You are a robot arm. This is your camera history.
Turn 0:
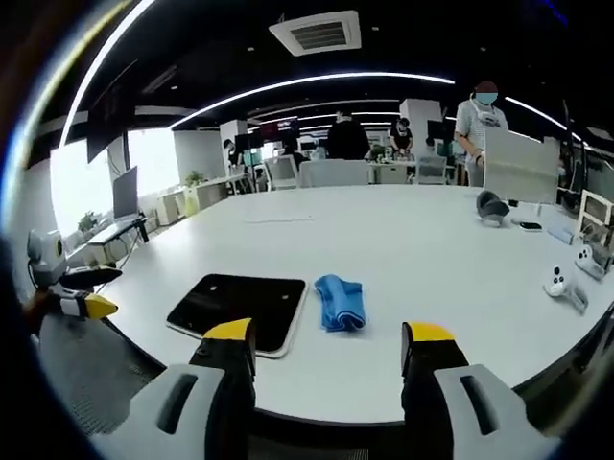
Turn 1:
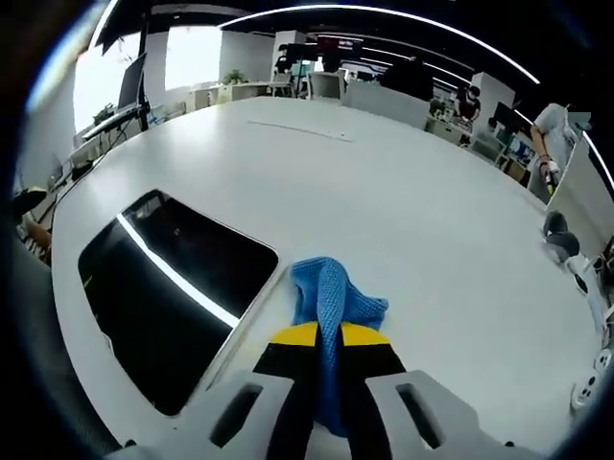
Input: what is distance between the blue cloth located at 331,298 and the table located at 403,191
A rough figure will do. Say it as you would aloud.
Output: Twenty-three centimetres.
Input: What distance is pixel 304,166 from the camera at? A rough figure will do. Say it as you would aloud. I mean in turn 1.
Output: Thirty centimetres.
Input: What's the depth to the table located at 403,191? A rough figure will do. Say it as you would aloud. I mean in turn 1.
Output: Twenty-eight centimetres.
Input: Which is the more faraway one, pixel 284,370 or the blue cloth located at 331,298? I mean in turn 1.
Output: The blue cloth located at 331,298.
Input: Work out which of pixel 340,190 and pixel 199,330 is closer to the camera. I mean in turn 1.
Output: Pixel 199,330.
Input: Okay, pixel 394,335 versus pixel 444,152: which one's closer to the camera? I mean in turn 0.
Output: Pixel 394,335.
